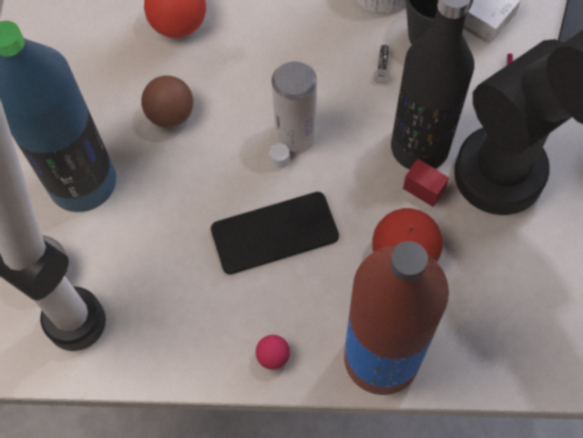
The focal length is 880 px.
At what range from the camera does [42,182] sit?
1.044 metres

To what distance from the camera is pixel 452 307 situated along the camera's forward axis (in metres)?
1.037

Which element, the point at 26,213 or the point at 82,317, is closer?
the point at 26,213

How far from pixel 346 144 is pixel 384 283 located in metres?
0.401

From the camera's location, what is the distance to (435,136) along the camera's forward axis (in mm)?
1028

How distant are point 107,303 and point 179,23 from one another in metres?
0.378

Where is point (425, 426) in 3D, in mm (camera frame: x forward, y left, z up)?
(1718, -263, -406)

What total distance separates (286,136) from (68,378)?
38.8 centimetres

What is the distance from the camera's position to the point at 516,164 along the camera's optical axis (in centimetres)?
101.0

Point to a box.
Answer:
(490, 16)

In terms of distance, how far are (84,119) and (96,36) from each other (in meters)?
0.288

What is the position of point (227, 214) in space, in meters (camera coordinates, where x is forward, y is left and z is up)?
(1.092, 0.080, 0.005)

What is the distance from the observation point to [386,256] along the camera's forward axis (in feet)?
2.530

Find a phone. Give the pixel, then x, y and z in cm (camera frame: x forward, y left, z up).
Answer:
(274,233), at (107.2, 2.1, -1.7)

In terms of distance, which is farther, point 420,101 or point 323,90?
point 323,90

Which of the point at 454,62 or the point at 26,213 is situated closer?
the point at 26,213

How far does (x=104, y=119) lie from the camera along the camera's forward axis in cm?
115.2

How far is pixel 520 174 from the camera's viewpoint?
103.7 centimetres

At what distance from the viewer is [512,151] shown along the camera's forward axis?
37.15 inches
